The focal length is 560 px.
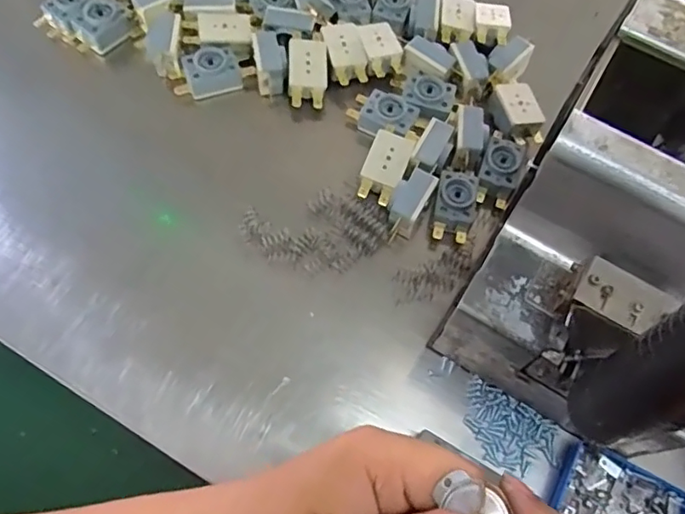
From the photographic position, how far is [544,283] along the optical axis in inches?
10.68

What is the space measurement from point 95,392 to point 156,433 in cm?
4.3

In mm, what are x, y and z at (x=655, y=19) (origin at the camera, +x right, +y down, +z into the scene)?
(150, -114, 262)

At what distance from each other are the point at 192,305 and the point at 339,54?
209mm

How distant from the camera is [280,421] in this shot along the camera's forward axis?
31.9 cm

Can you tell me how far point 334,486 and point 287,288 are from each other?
0.520ft

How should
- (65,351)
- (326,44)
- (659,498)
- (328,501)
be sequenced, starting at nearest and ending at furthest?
(328,501)
(659,498)
(65,351)
(326,44)

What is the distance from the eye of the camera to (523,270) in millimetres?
275

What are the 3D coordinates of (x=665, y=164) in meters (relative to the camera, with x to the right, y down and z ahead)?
(0.134, -0.038, 0.226)

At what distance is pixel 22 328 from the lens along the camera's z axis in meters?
0.335

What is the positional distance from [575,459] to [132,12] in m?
0.428

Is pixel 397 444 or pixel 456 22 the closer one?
pixel 397 444

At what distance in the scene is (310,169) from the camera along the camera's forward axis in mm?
427

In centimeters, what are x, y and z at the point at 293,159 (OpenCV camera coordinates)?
(-3.7, -7.3, 42.7)

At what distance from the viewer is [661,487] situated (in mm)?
299

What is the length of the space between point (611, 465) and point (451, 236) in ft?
0.538

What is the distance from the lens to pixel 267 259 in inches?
14.10

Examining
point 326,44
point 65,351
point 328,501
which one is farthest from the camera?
point 326,44

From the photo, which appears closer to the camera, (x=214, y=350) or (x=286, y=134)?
(x=214, y=350)

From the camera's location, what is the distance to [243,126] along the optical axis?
424 millimetres

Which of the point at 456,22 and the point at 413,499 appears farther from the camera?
the point at 456,22

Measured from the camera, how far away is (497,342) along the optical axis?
276mm

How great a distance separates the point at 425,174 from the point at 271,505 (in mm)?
226
